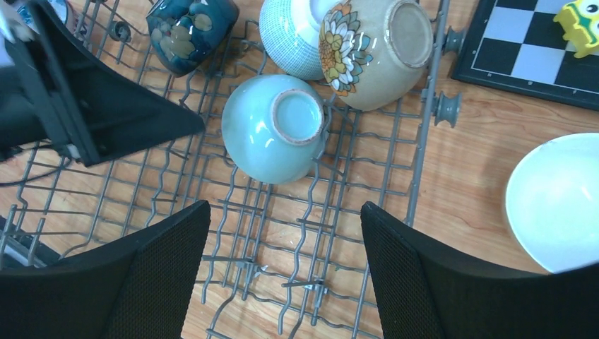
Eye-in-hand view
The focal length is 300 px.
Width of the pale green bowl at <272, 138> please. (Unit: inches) roughly 4.2 in
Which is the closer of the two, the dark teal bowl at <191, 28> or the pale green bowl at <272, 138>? The closer one is the pale green bowl.
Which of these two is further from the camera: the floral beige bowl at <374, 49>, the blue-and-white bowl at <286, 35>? The blue-and-white bowl sits farther back.
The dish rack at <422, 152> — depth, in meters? Roughly 0.235 m from the viewpoint.
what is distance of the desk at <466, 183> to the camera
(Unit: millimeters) I'd estimate 307 mm.
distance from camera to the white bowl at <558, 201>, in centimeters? The white bowl at <558, 201> sits about 27.3 cm away.
